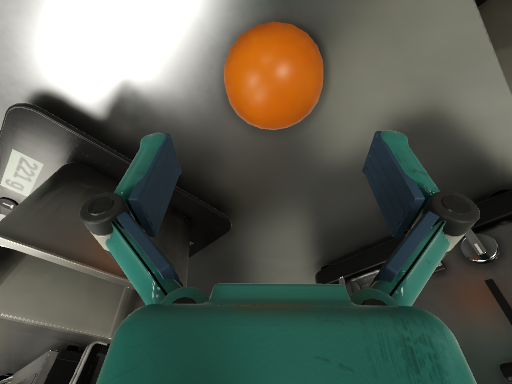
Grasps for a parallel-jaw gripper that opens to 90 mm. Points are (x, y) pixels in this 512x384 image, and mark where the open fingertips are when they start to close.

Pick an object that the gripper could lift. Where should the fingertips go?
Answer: [[211, 83], [338, 69]]

